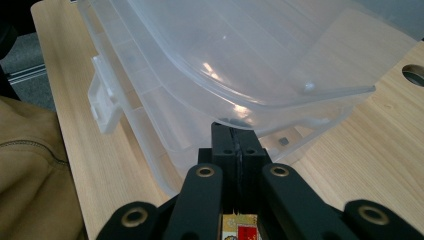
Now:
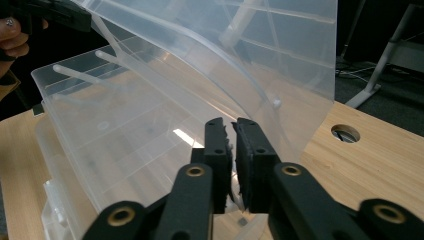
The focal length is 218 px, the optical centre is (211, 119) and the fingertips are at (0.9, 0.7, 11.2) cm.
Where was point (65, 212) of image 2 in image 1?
[114, 88]
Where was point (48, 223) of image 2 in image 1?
[94, 102]
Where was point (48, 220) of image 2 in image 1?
[94, 99]
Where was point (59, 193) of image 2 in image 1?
[107, 70]
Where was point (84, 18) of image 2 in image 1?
out of view
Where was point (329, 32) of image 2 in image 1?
out of view
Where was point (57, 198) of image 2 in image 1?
[106, 73]
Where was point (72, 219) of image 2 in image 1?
[121, 99]
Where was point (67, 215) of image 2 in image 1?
[116, 94]
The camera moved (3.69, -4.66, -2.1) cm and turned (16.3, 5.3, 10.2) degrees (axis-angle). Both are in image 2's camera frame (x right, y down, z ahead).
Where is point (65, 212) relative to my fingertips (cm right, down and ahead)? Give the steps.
In image 1: (114, 88)
Lens distortion: small
Corrected for the turn = (114, 88) rotated by (-16.3, -5.3, -10.2) degrees = (89, 171)
Shift in y = 171 - 212 = -41 px
Pixels from centre = 171 - 119 = 52 px
Depth = (focal length × move down - pixels from centre × move ahead) / shift = (218 × (-4.66) - 52 × (-2.1)) / (-41) = (-1015.88 - (-109.2)) / (-41) = -906.68 / (-41) = 22.1 cm
Right of the camera = (x - centre x) × depth / focal length = (65 - 211) × 22.1 / 218 = -14.8 cm
Down from the camera = (y - centre y) × depth / focal length = (212 - 119) × 22.1 / 218 = 9.4 cm
Offset = (right, down, depth) - fingertips = (-14.8, 9.4, 22.1) - (0.9, 0.7, 11.2) = (-15.7, 8.7, 10.9) cm
Is that point where the fingertips would close? no
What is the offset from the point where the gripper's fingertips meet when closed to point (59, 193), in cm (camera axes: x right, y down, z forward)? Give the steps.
In image 1: (107, 70)
Lens distortion: small
Corrected for the turn = (107, 70) rotated by (-16.3, -5.3, -10.2) degrees = (81, 153)
Shift in y = 153 - 193 = -40 px
Pixels from centre = 153 - 119 = 34 px
Depth = (focal length × move down - pixels from centre × move ahead) / shift = (218 × (-4.66) - 34 × (-2.1)) / (-40) = (-1015.88 - (-71.4)) / (-40) = -944.48 / (-40) = 23.6 cm
Right of the camera ≈ -16.6 cm
Down from the camera ≈ 8.1 cm
Offset = (right, down, depth) - fingertips = (-16.6, 8.1, 23.6) - (0.9, 0.7, 11.2) = (-17.5, 7.4, 12.4) cm
Is that point where the fingertips would close? no
